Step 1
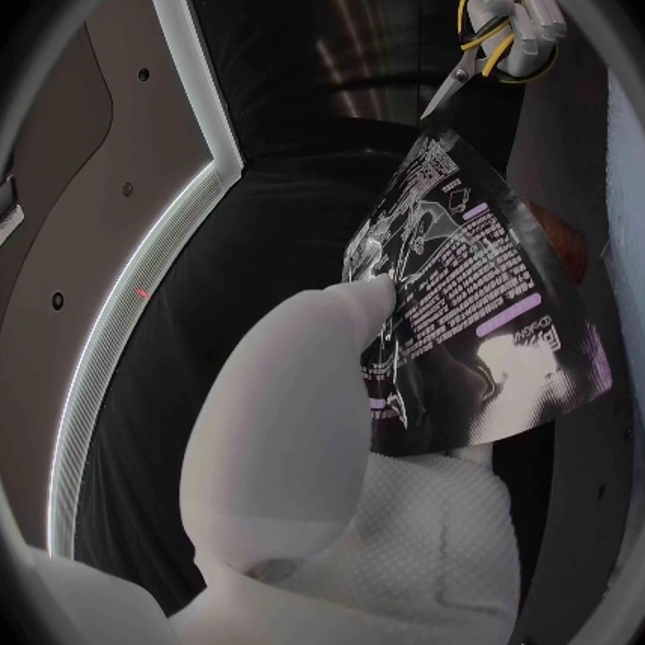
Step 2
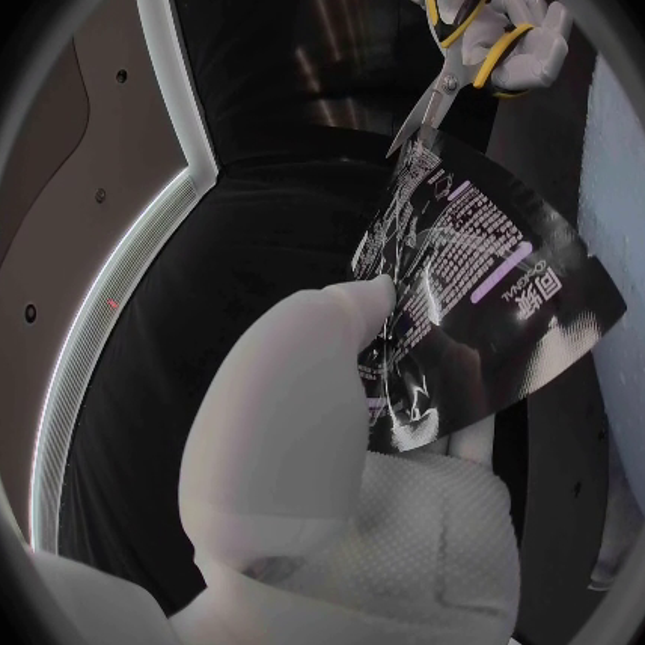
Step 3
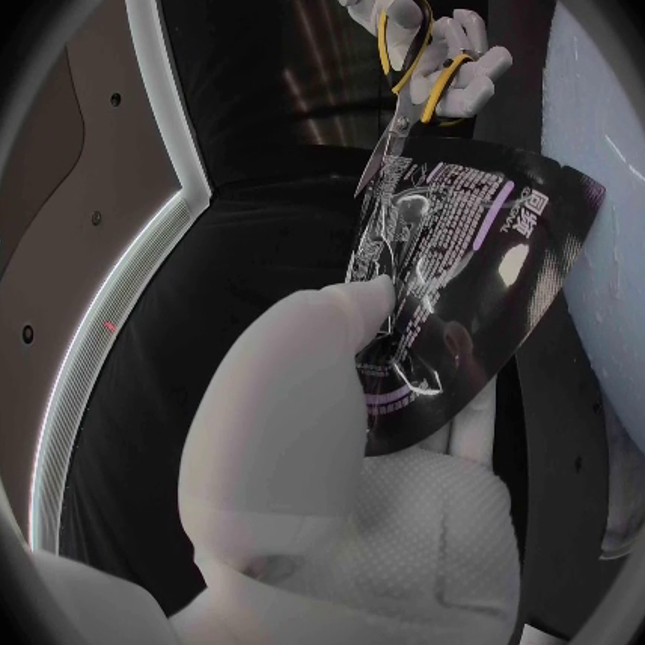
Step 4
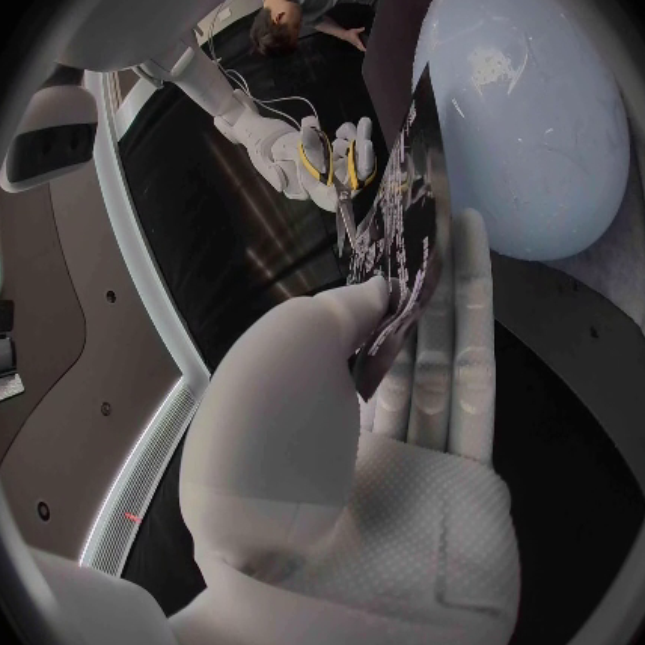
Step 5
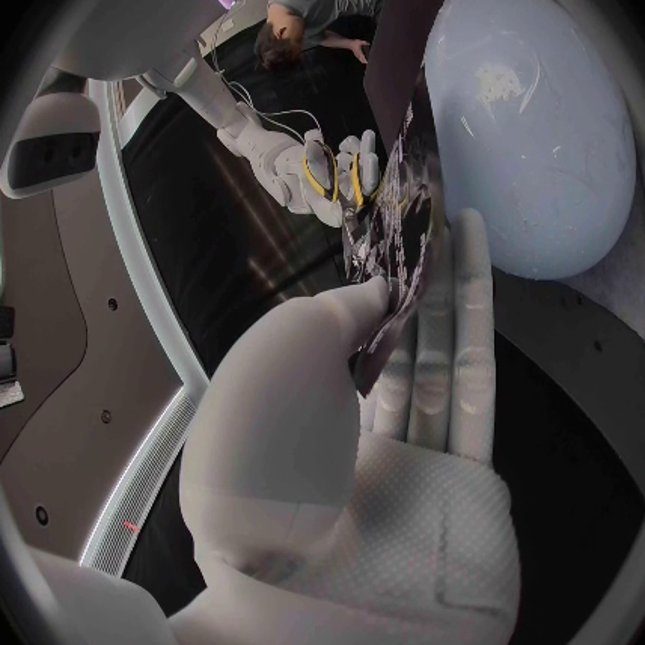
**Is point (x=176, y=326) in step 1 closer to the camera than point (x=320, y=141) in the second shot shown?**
yes

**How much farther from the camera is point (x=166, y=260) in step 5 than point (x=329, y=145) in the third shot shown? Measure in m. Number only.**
0.21

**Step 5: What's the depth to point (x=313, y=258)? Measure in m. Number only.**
1.26

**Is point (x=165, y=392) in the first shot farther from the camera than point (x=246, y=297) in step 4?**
no

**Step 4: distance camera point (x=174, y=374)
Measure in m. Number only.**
1.20

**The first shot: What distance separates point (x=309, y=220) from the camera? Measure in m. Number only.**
0.90

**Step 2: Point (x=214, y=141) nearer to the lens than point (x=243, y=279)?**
no

